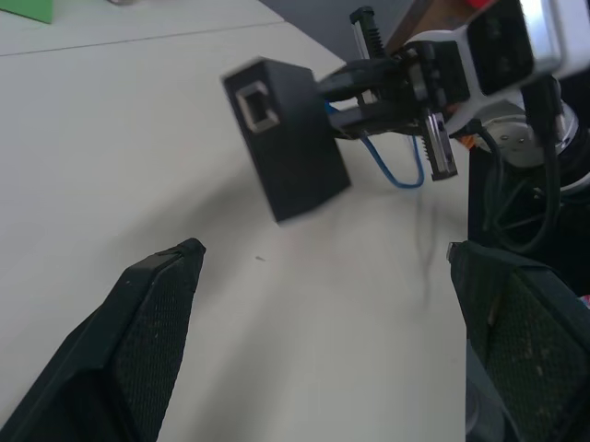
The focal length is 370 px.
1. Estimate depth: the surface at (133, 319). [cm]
6.3 centimetres
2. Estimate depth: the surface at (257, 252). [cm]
23.1 centimetres
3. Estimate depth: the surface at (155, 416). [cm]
7.1 centimetres
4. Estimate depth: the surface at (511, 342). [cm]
7.3 centimetres
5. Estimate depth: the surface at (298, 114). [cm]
14.6 centimetres
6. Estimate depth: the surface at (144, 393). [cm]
6.6 centimetres
